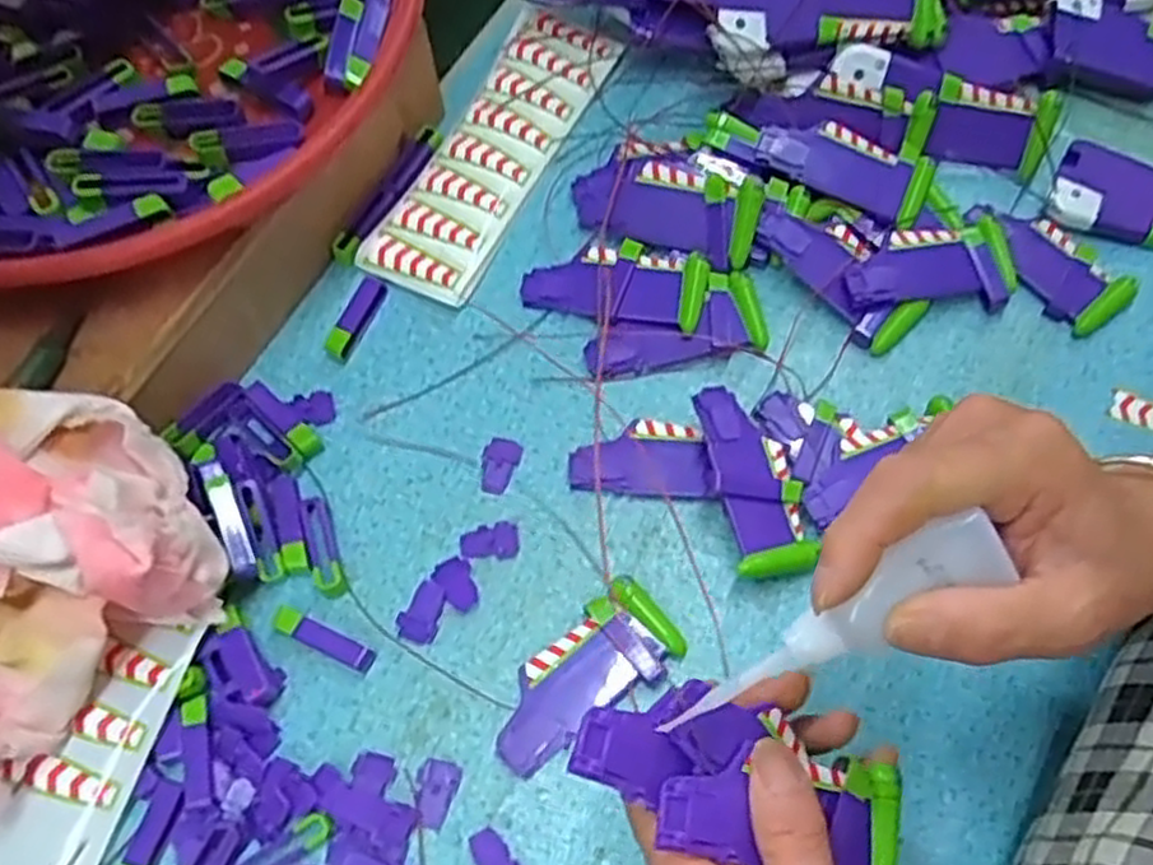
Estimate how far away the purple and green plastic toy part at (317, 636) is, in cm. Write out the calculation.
Edge pixels: (273, 615), (372, 665)
Real span ~ 4.7 cm
Apparent span = sqrt((372 - 273)**2 + (665 - 615)**2) = 111 px
Focal length ~ 900 px
Distance = focal length * real span / apparent span = 900 * 4.7 / 111 = 38.1 cm
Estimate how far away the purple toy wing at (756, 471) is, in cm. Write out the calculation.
Edge pixels: (718, 387), (781, 575)
Real span ~ 9.0 cm
Apparent span = sqrt((781 - 718)**2 + (575 - 387)**2) = 198 px
Distance = focal length * real span / apparent span = 900 * 9.0 / 198 = 40.9 cm
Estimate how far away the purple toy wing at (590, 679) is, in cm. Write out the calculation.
Edge pixels: (499, 759), (661, 610)
Real span ~ 9.4 cm
Apparent span = sqrt((661 - 499)**2 + (759 - 610)**2) = 220 px
Distance = focal length * real span / apparent span = 900 * 9.4 / 220 = 38.5 cm
